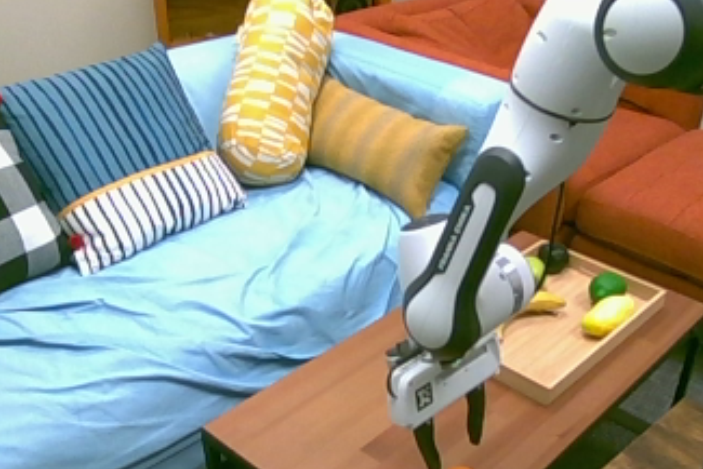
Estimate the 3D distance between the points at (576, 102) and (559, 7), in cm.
8.8
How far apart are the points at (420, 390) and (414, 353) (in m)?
0.048
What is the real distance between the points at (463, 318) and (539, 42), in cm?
29.4
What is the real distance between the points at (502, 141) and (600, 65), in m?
0.118
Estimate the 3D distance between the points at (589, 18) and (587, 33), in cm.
1.3
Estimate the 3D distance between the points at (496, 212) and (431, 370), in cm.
29.5
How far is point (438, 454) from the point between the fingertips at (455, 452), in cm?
5.4
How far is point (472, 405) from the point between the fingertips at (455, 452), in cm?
7.1
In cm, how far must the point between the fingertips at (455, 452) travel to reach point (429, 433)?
8.7
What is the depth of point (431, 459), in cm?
116.8
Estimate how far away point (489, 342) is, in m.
1.182
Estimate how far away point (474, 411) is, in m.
1.206
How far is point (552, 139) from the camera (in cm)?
84.7
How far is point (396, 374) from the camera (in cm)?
108.3
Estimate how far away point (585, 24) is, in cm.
78.6
